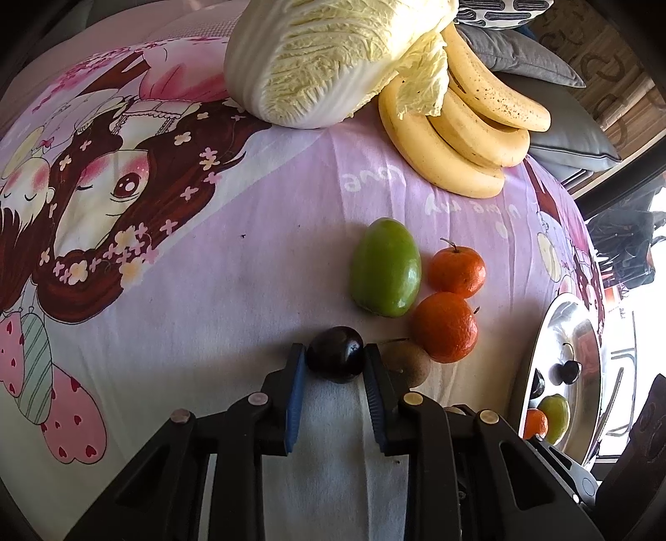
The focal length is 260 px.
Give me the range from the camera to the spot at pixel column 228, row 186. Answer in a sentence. I'd say 0.132 m.
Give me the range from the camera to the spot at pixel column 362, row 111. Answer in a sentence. I'd say 0.184 m.
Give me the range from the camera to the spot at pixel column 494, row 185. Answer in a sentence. I'd say 0.195 m.
